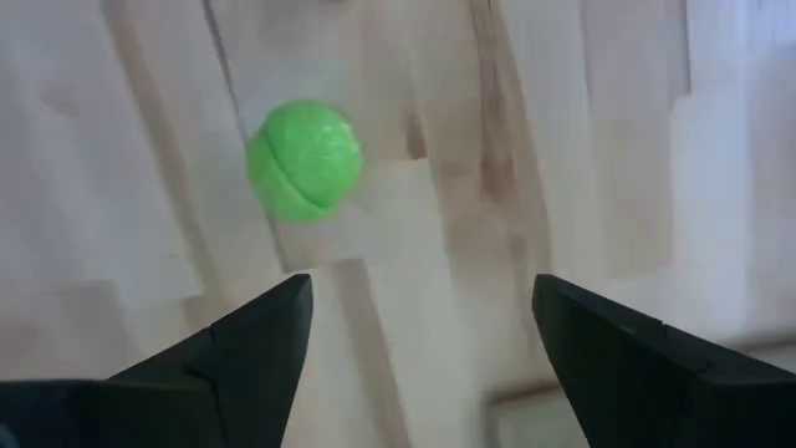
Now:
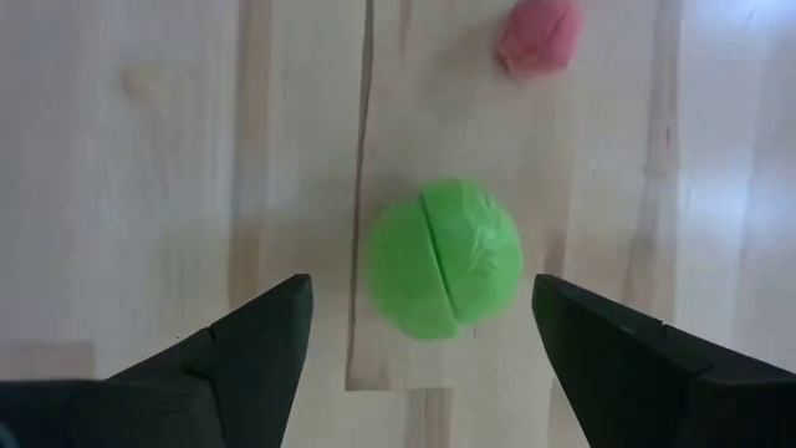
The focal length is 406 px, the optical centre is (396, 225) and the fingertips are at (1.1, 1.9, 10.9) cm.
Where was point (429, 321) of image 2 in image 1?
[299, 212]
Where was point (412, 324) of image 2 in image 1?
[290, 215]
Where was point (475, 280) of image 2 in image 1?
[320, 175]
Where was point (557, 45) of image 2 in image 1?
out of view
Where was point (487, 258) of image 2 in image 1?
[320, 157]
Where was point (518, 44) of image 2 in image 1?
out of view
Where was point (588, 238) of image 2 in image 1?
[440, 114]
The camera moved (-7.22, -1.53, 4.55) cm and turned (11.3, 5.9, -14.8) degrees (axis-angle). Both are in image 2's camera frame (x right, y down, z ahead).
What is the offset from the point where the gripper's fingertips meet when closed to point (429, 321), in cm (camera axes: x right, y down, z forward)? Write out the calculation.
In image 1: (299, 212)
Lens distortion: small
Without the rotation = (299, 212) rotated by (-11.3, -5.9, 14.8) degrees = (249, 262)
Disparity in x = 249 - 429 = -180 px
Pixels from centre = 249 - 396 = -147 px
Depth = (focal length * move right - pixels from centre * move ahead) / disparity = (406 * (-7.22) - (-147) * 4.55) / (-180) = (-2931.32 - (-668.85)) / (-180) = -2262.47 / (-180) = 12.6 cm
Right of the camera = (x - centre x) * depth / focal length = (429 - 396) * 12.6 / 406 = 1.0 cm
Down from the camera = (y - centre y) * depth / focal length = (321 - 225) * 12.6 / 406 = 3.0 cm
From the fingertips = (right, down, depth) - fingertips = (1.0, 3.0, 12.6) - (1.1, 1.9, 10.9) = (-0.1, 1.1, 1.7) cm
Would the fingertips close on that exact spot? maybe
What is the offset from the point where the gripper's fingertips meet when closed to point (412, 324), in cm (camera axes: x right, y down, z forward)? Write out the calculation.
In image 1: (290, 215)
Lens distortion: small
Without the rotation = (290, 215) rotated by (-11.3, -5.9, 14.8) degrees = (239, 262)
Disparity in x = 239 - 412 = -173 px
Pixels from centre = 239 - 396 = -157 px
Depth = (focal length * move right - pixels from centre * move ahead) / disparity = (406 * (-7.22) - (-157) * 4.55) / (-173) = (-2931.32 - (-714.35)) / (-173) = -2216.97 / (-173) = 12.8 cm
Right of the camera = (x - centre x) * depth / focal length = (412 - 396) * 12.8 / 406 = 0.5 cm
Down from the camera = (y - centre y) * depth / focal length = (324 - 225) * 12.8 / 406 = 3.1 cm
From the fingertips = (right, down, depth) - fingertips = (0.5, 3.1, 12.8) - (1.1, 1.9, 10.9) = (-0.6, 1.2, 1.9) cm
Would the fingertips close on that exact spot? no
